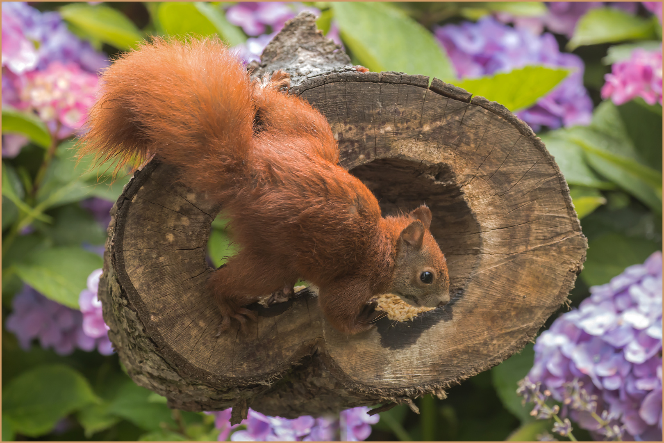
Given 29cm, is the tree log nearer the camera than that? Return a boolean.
false

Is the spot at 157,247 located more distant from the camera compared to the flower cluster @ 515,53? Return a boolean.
false

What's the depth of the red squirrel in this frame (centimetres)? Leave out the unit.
42.4

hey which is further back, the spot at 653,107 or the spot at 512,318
spot at 653,107

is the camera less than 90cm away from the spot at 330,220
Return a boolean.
true

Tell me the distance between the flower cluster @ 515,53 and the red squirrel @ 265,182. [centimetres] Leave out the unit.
41.6

